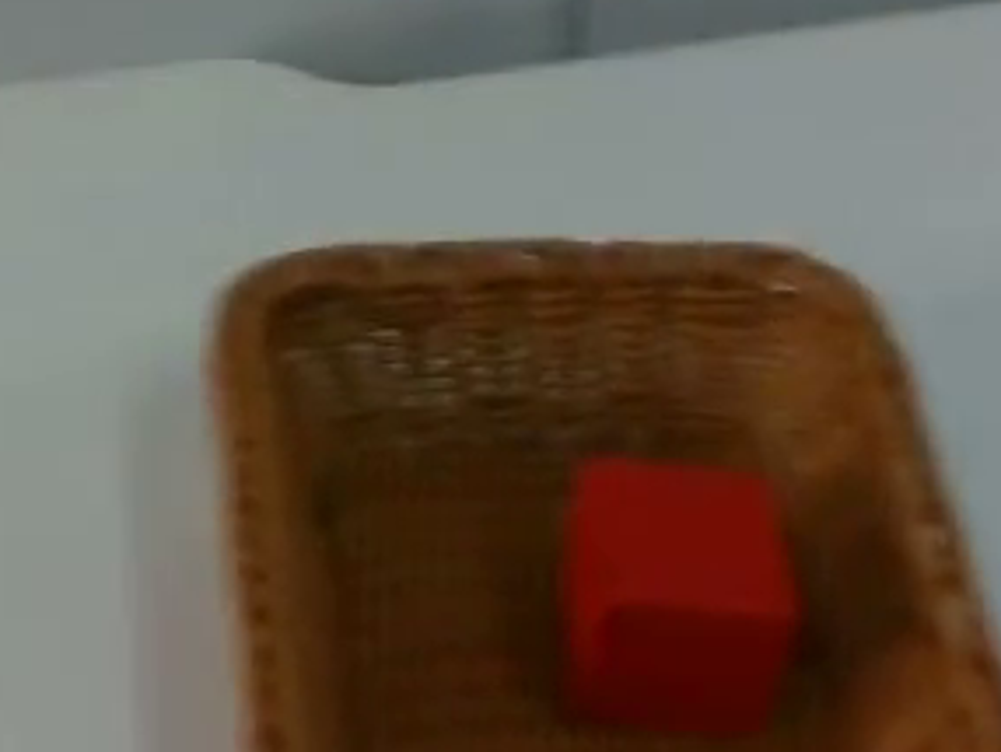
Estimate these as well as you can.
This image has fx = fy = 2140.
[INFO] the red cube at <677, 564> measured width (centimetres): 5.7
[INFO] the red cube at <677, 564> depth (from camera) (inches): 21.3
